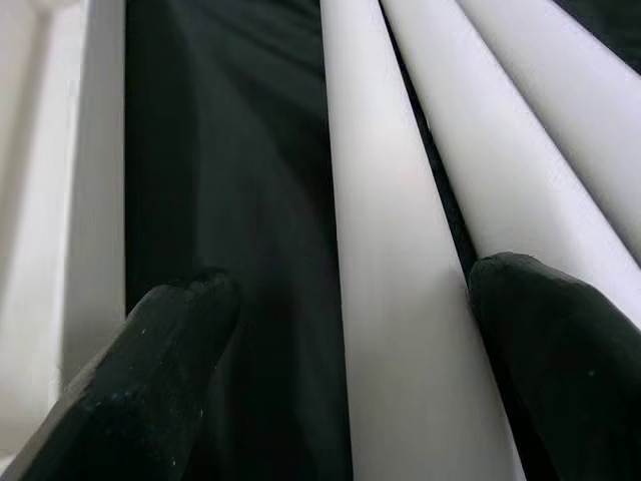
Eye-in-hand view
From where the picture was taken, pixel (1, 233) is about 13 cm away.
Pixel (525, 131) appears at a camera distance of 12 cm.
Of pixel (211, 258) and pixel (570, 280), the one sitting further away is pixel (211, 258).
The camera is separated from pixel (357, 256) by 11 cm.
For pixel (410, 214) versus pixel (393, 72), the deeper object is pixel (393, 72).
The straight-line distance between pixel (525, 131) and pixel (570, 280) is 7 cm.
